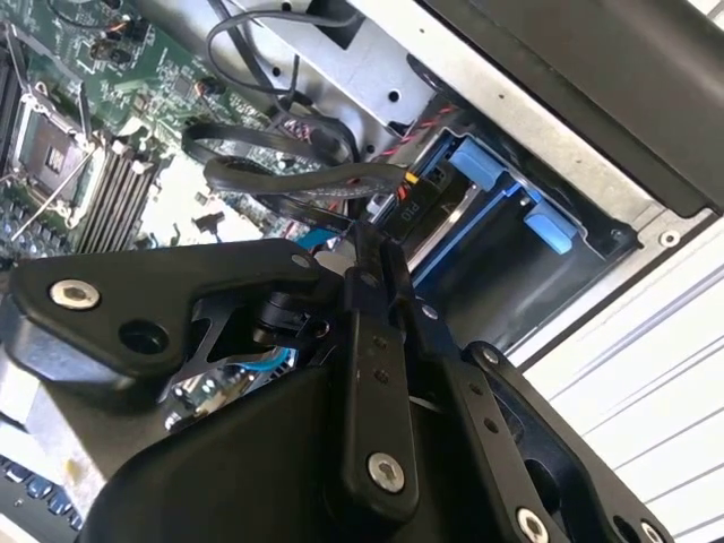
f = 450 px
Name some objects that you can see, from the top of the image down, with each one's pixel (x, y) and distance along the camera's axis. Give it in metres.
green motherboard: [148, 76]; 0.316 m
black power cable: [284, 100]; 0.295 m
CPU socket: [45, 153]; 0.363 m

